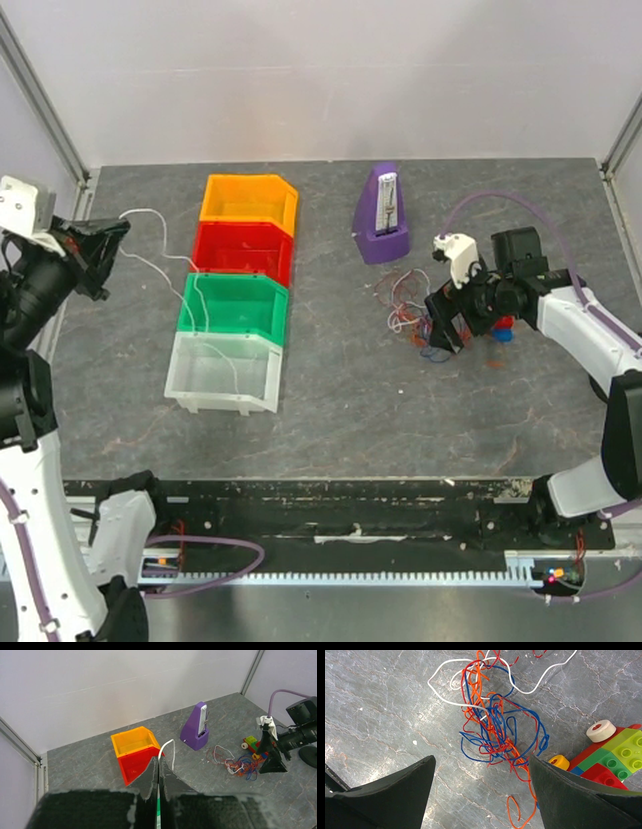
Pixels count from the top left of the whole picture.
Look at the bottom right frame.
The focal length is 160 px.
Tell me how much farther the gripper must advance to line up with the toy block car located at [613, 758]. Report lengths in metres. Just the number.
0.005
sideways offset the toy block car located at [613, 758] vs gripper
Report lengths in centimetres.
right: 13.2
